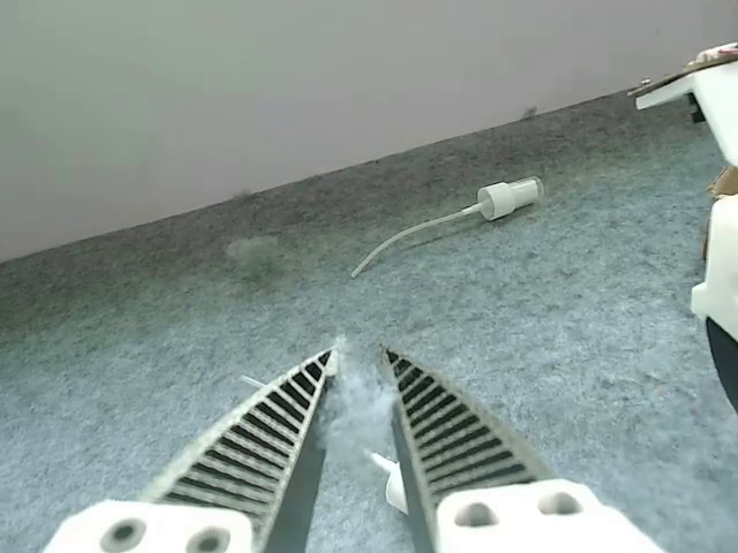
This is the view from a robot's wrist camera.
Prompt: How far is the spot at (211, 348) to the spot at (24, 504)?
a: 11.7 cm
b: 25.0 cm
Response: a

Prompt: How do the spot at (539, 145) and the spot at (211, 348) compare, which is closer to the camera?
a: the spot at (211, 348)
b: the spot at (539, 145)
Response: a

Prompt: Could you check which is nearer to the camera, the spot at (92, 81) or the spot at (668, 277)?
a: the spot at (668, 277)
b: the spot at (92, 81)
Response: a

Prompt: From where the camera is, is the spot at (24, 504) the more distant one compared to the spot at (623, 22)?
a: Yes
b: No
Response: b

Prompt: What's the range from the camera to the spot at (407, 340)?
a: 28.7 cm
b: 53.1 cm
Response: a

Prompt: Let me check the distance from the spot at (539, 145) to the spot at (668, 277).
a: 8.3 cm
b: 39.6 cm
c: 86.7 cm
d: 18.1 cm
Response: d

Prompt: Could you work out the distance between the spot at (623, 22) and the spot at (407, 340)?
a: 18.0 cm
b: 35.4 cm
Response: b

